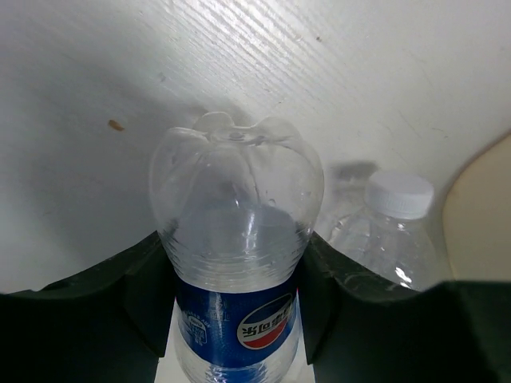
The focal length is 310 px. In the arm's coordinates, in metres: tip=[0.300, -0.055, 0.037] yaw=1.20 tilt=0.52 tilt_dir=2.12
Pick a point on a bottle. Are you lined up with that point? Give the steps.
Bottle: at (236, 191)
Where the gripper would land: (238, 229)
Gap right in the picture: about -0.006 m
Gap up in the picture: about 0.030 m
Picture right, in the arm's axes = (cos(yaw), sin(yaw)) = (cos(1.20), sin(1.20)) = (0.362, 0.932)
Picture up, in the arm's axes = (-sin(yaw), cos(yaw)) = (-0.932, 0.362)
Move = gap right * picture right + gap up * picture up = -0.006 * (0.362, 0.932) + 0.030 * (-0.932, 0.362) = (-0.030, 0.005) m
Goal = tip + move = (0.300, -0.055) + (-0.030, 0.005) = (0.270, -0.050) m
Length of the move = sqrt((-0.030)^2 + 0.005^2) = 0.030 m
Lined up (within 0.02 m)? 0.030 >= 0.02, so no
